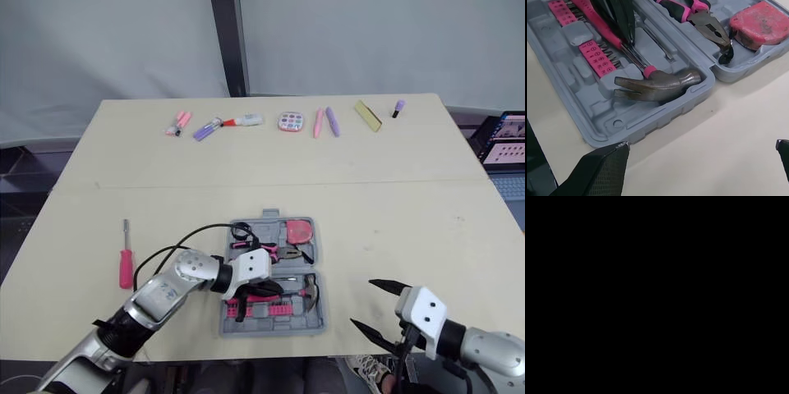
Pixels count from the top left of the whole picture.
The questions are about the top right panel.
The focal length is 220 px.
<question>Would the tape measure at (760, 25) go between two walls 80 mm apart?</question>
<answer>yes</answer>
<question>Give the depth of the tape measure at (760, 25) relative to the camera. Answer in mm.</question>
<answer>228 mm</answer>
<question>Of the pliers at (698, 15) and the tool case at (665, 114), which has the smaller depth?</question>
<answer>the tool case</answer>
